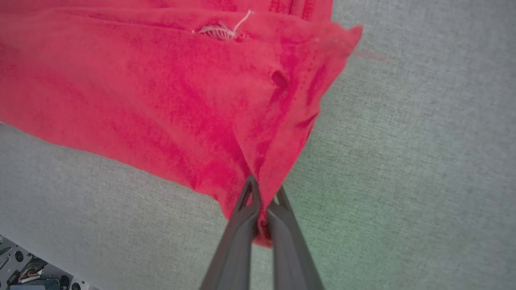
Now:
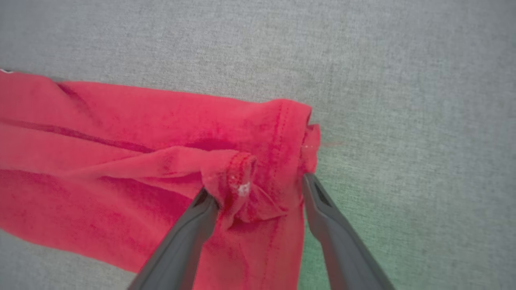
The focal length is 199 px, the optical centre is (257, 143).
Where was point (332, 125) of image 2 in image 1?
[376, 40]
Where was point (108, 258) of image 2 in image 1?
[133, 160]
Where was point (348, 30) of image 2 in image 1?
out of view
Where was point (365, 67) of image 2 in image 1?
out of view
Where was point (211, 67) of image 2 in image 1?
out of view
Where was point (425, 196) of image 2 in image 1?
[456, 121]
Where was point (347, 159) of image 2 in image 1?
[386, 78]
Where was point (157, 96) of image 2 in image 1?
out of view
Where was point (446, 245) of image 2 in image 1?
[466, 169]
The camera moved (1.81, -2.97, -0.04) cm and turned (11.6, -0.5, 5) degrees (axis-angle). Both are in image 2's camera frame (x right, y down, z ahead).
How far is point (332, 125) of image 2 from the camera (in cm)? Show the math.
Match in image 1: (376, 40)
Lens distortion: small
Without the rotation = (376, 40) rotated by (-11.6, 0.5, -5) degrees = (361, 77)
Disparity in y = 77 − 125 = -48 px
Pixels from centre = 77 − 143 = -66 px
Depth = (focal length × move down − pixels from centre × move ahead) ÷ disparity = (199 × (-2.97) − (-66) × (-0.04)) ÷ (-48) = (-591.03 − 2.64) ÷ (-48) = -593.67 ÷ (-48) = 12.4 cm
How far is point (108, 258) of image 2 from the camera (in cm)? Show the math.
Match in image 1: (133, 160)
Lens distortion: too large to triangulate
Depth by eye ≈ 11.9 cm
